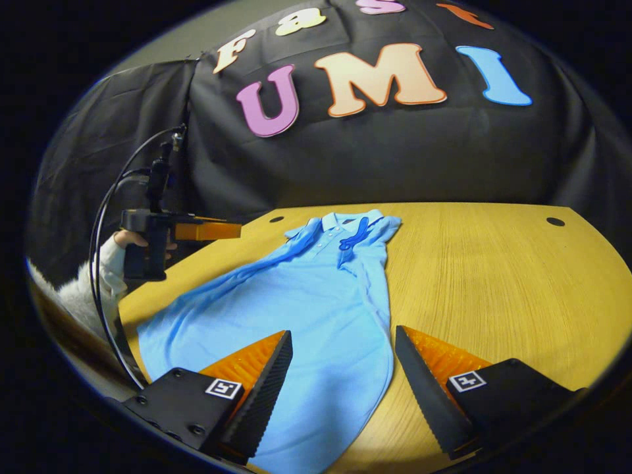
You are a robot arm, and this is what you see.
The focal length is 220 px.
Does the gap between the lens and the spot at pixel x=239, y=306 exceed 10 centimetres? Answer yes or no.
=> yes
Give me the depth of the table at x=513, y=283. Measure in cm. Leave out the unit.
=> 18.2
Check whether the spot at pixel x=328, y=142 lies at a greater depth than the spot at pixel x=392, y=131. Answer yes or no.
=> yes
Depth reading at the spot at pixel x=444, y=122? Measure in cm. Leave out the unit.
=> 42.9
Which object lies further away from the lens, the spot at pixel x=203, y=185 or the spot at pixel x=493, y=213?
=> spot at pixel x=203, y=185
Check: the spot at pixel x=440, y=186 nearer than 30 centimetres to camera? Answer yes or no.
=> no
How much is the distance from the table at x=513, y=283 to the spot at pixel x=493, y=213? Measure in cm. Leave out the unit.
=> 31.8
